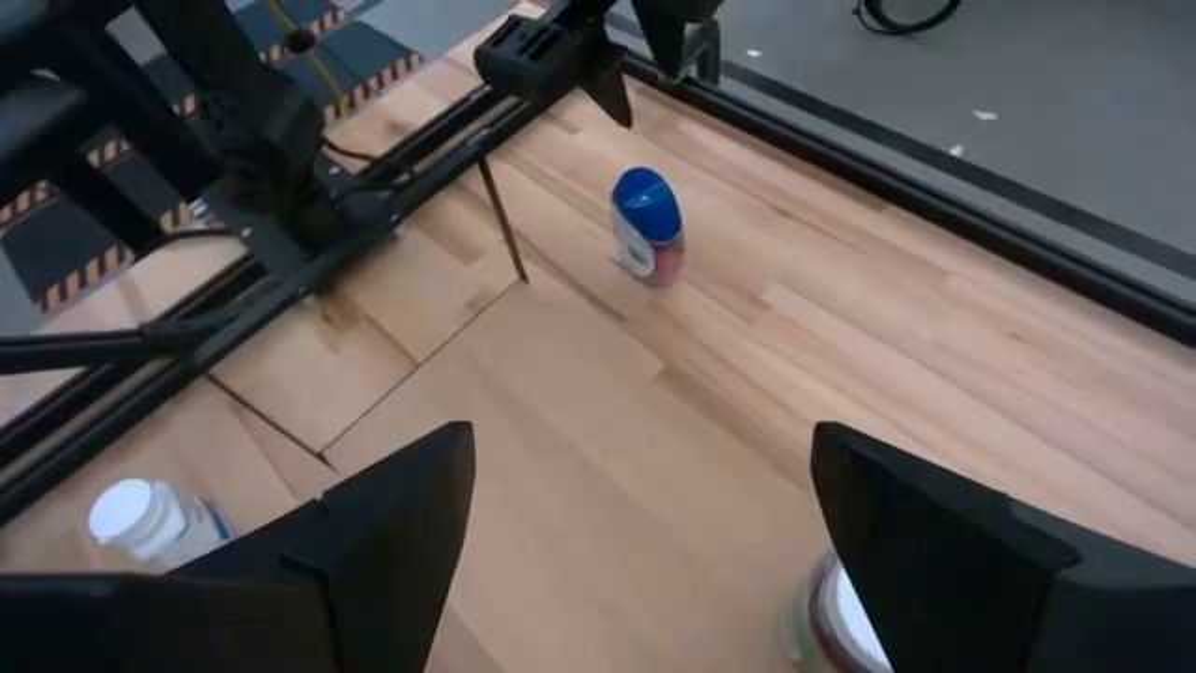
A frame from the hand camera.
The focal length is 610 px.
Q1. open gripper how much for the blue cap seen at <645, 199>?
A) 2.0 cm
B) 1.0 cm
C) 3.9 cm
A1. C)

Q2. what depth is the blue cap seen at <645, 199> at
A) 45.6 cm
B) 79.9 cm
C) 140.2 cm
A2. A)

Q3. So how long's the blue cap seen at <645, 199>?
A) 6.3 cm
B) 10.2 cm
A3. A)

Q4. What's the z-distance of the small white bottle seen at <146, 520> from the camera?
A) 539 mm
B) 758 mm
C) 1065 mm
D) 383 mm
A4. D)

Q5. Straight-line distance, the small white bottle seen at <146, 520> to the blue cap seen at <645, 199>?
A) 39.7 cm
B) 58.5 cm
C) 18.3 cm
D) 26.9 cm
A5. A)

